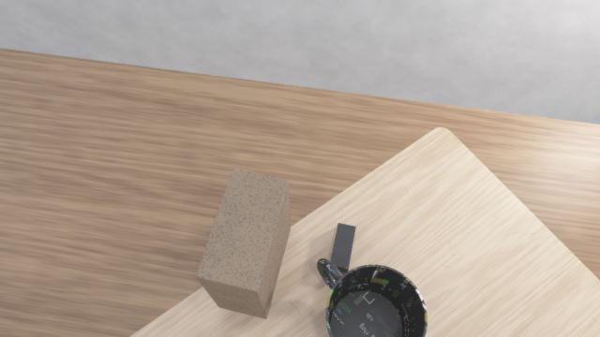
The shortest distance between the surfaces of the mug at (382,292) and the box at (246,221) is 4.1 centimetres.
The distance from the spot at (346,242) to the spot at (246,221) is 15.9 centimetres.
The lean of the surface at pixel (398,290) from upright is 5 degrees.
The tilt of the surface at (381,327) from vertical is 90 degrees.
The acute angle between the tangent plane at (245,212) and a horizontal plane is 0 degrees.
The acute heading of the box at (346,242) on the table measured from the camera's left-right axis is 78 degrees.
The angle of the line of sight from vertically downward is 27 degrees.
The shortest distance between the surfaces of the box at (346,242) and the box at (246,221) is 5.4 centimetres.
